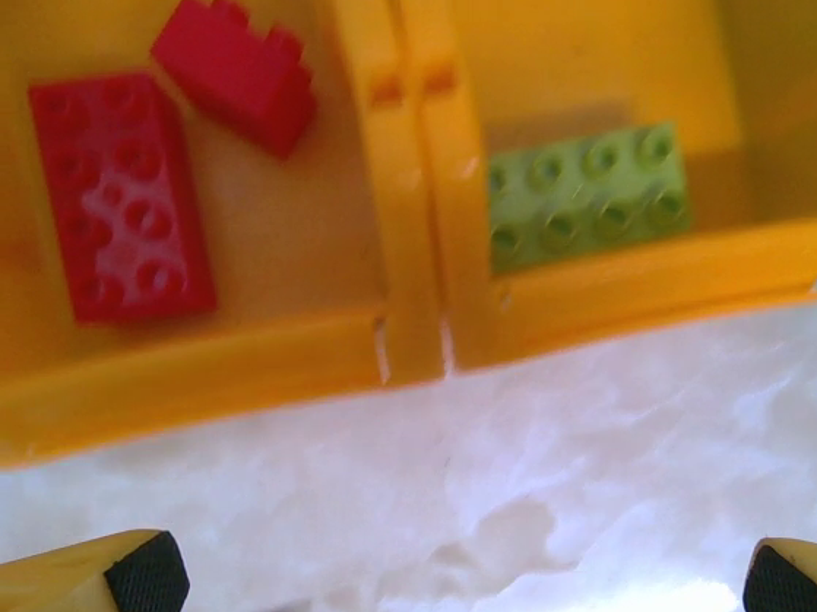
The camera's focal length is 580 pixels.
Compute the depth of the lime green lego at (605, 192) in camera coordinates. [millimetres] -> The lime green lego at (605, 192) lies at roughly 161 millimetres from the camera.
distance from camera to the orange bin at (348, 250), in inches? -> The z-distance from the camera to the orange bin at (348, 250) is 6.9 inches.
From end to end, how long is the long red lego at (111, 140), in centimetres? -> At full length, the long red lego at (111, 140) measures close to 6.4 centimetres.
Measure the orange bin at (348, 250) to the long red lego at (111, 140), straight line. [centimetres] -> Measured point to point, the orange bin at (348, 250) and the long red lego at (111, 140) are 6.8 centimetres apart.
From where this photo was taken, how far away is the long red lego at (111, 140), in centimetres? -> From the lens, the long red lego at (111, 140) is about 15.1 centimetres away.
